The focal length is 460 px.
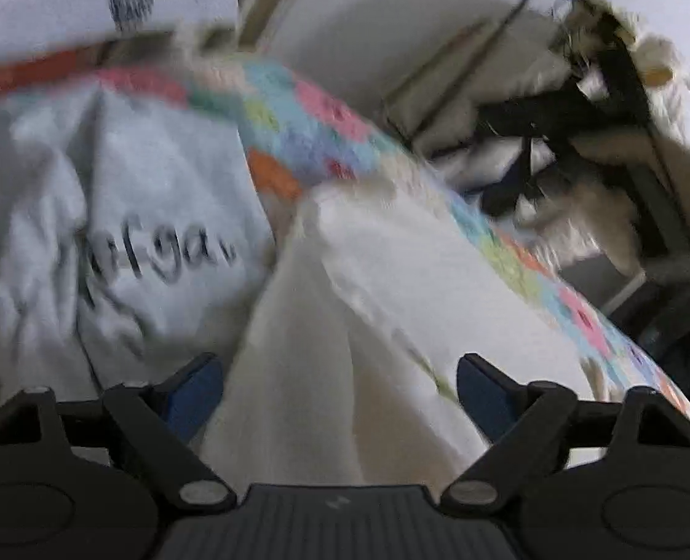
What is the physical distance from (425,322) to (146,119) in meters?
0.296

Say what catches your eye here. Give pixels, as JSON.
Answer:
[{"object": "cream-white garment", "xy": [368, 305]}]

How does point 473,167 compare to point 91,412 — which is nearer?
point 91,412

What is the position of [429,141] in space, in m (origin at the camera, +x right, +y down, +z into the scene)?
(0.208, -0.336, 1.078)

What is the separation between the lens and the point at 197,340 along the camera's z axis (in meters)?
0.197

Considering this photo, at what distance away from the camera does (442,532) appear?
0.058 m

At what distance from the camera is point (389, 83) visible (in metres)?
1.323

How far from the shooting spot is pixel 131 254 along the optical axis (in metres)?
0.191

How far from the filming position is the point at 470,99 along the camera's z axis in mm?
1017

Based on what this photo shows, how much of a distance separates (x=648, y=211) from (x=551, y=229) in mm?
805

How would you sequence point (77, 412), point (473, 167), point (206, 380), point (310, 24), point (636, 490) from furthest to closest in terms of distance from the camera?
point (310, 24), point (473, 167), point (206, 380), point (77, 412), point (636, 490)

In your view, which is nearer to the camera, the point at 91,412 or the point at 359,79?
the point at 91,412

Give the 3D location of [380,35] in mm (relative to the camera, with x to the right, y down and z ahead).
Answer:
(111, -748, 1271)

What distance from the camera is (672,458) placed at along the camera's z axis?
64mm

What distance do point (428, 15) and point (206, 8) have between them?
3.412 ft

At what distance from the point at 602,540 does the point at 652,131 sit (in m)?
0.309

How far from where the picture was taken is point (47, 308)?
0.156 metres

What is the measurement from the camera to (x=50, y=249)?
0.169m
